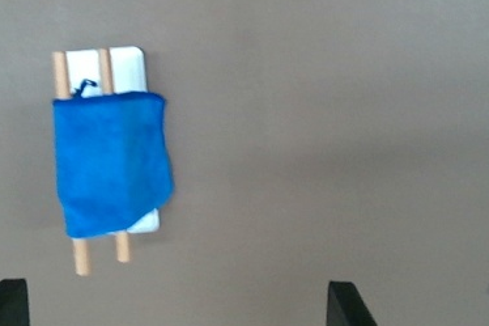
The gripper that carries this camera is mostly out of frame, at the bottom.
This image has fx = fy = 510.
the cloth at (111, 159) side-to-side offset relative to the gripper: 10 cm to the left
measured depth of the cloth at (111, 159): 55 cm
